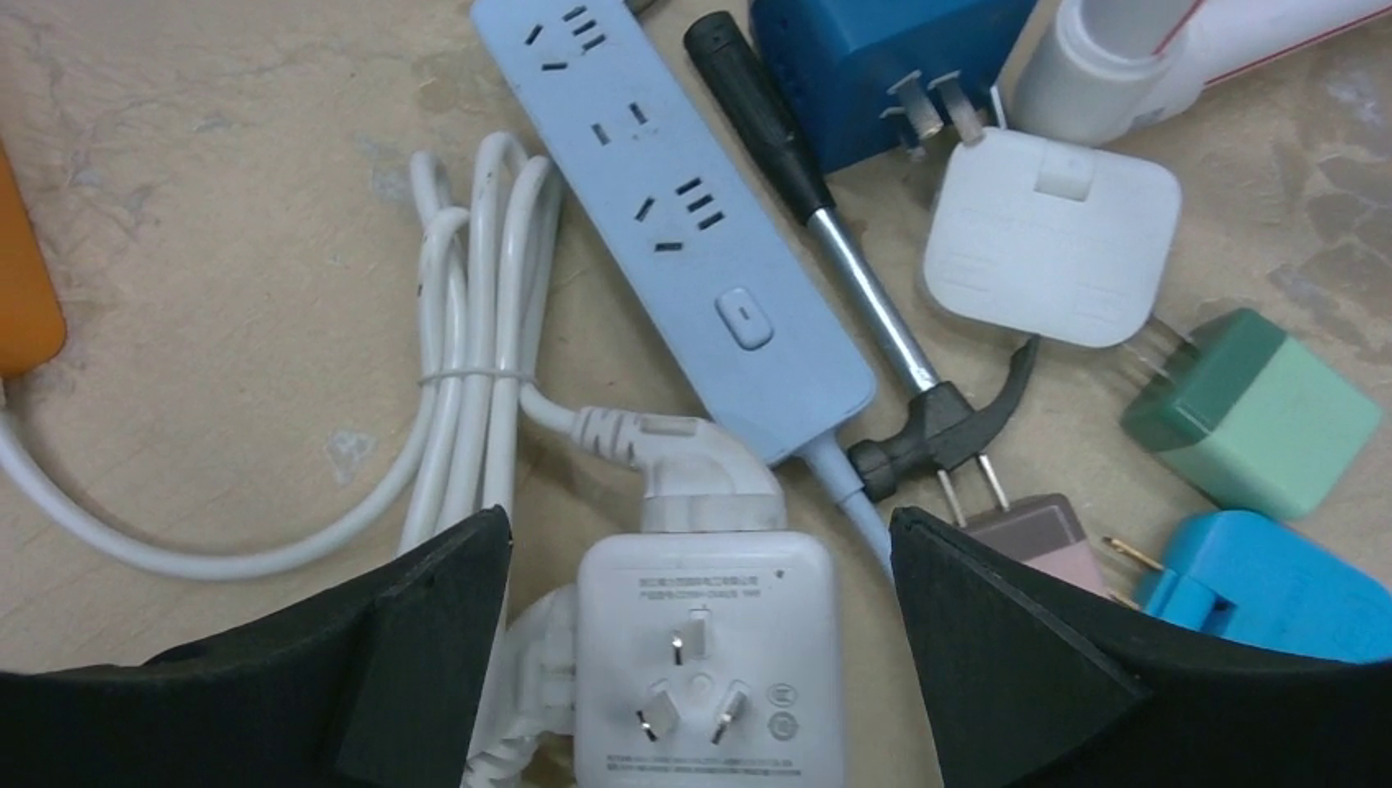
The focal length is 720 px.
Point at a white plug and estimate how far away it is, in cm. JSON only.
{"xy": [696, 473], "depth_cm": 16.5}
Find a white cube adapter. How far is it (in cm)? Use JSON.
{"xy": [709, 659], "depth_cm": 14.6}
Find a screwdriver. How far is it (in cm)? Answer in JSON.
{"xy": [823, 230], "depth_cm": 21.6}
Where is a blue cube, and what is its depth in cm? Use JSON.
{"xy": [888, 68], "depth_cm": 18.6}
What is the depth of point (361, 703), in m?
0.084
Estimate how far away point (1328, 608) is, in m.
0.182
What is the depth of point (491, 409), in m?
0.187
